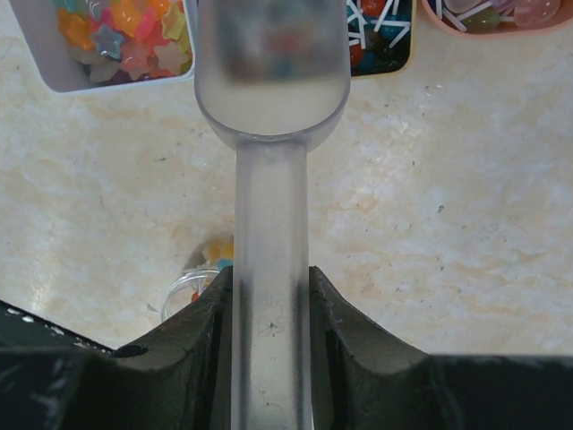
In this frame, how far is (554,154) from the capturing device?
0.275 meters

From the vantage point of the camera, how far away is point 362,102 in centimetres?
27.2

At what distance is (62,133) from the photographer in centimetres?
30.4

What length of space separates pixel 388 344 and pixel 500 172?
0.841 feet

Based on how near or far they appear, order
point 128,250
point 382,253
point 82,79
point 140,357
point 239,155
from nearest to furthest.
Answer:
point 140,357 → point 239,155 → point 82,79 → point 382,253 → point 128,250

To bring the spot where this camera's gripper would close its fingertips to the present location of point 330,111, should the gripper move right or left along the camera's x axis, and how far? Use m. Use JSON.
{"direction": "right", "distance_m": 0.020}

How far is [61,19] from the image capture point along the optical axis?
0.798 ft

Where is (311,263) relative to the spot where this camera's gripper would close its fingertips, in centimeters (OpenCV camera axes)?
(2.6, 2.1, 18.8)

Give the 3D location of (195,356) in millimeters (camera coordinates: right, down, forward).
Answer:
(-16, 24, 66)

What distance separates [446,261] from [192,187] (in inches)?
8.58

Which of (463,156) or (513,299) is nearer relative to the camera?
(463,156)

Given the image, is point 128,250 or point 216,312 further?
point 128,250

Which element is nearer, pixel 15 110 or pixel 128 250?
pixel 15 110

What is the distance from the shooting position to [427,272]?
329mm

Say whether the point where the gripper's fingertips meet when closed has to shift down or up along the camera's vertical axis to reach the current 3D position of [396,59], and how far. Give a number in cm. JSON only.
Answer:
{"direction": "up", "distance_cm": 11.6}

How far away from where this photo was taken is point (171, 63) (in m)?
0.249

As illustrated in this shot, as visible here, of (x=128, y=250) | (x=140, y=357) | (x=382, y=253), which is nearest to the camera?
(x=140, y=357)

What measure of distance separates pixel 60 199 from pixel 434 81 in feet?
1.028

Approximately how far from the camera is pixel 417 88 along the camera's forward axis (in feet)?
0.866

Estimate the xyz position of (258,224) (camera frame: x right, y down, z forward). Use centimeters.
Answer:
(-0.9, 0.3, 12.5)

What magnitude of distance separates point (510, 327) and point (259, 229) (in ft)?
1.053

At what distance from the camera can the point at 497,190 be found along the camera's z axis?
29.1cm

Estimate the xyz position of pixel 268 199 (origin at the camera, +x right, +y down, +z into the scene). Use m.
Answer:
(-0.006, -0.005, 0.126)

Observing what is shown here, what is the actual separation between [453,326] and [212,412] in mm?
329

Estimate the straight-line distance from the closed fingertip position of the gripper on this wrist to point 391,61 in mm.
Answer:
164

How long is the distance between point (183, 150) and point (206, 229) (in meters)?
0.070

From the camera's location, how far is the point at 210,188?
0.313 m
